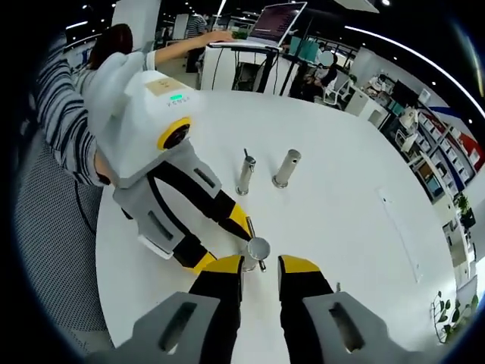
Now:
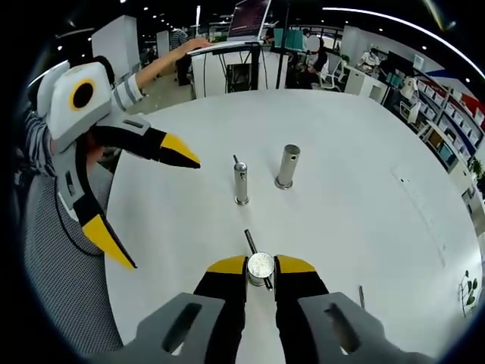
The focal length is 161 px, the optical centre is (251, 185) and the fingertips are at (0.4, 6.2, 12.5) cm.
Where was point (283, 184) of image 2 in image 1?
[279, 183]
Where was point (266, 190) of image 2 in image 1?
[264, 185]
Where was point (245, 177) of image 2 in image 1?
[253, 169]
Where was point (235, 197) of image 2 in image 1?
[236, 187]
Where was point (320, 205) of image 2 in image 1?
[310, 207]
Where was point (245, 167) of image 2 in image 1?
[254, 161]
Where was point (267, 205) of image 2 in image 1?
[264, 199]
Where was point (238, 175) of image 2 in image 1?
[246, 167]
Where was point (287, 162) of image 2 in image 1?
[287, 164]
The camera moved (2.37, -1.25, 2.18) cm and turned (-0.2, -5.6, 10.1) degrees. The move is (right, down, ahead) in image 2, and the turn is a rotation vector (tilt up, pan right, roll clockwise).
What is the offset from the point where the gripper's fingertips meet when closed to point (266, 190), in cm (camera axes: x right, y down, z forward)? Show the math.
In image 1: (264, 185)
Lens distortion: small
Corrected for the turn = (264, 185) rotated by (0.2, 5.6, -10.1) degrees = (280, 181)
Disparity in x = 280 − 266 = 14 px
Pixels from centre = 280 − 251 = 29 px
Depth = (focal length × move right − pixels from centre × move ahead) ÷ disparity = (161 × 2.37 − 29 × 2.18) ÷ 14 = (381.57 − 63.22) ÷ 14 = 318.35 ÷ 14 = 22.7 cm
Right of the camera = (x − centre x) × depth ÷ focal length = (266 − 251) × 22.7 ÷ 161 = 2.1 cm
Down from the camera = (y − centre y) × depth ÷ focal length = (190 − 185) × 22.7 ÷ 161 = 0.7 cm
From the fingertips = (right, down, depth) − fingertips = (2.1, 0.7, 22.7) − (0.4, 6.2, 12.5) = (1.7, -5.5, 10.2) cm
Would the fingertips close on that exact spot? no
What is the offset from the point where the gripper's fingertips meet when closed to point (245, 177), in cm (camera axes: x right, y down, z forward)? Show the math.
In image 1: (253, 169)
Lens distortion: small
Corrected for the turn = (253, 169) rotated by (0.2, 5.6, -10.1) degrees = (266, 167)
Disparity in x = 266 − 245 = 21 px
Pixels from centre = 266 − 251 = 15 px
Depth = (focal length × move right − pixels from centre × move ahead) ÷ disparity = (161 × 2.37 − 15 × 2.18) ÷ 21 = (381.57 − 32.7) ÷ 21 = 348.87 ÷ 21 = 16.6 cm
Right of the camera = (x − centre x) × depth ÷ focal length = (245 − 251) × 16.6 ÷ 161 = -0.6 cm
Down from the camera = (y − centre y) × depth ÷ focal length = (177 − 185) × 16.6 ÷ 161 = -0.8 cm
From the fingertips = (right, down, depth) − fingertips = (-0.6, -0.8, 16.6) − (0.4, 6.2, 12.5) = (-1.0, -7.0, 4.1) cm
Would the fingertips close on that exact spot? no
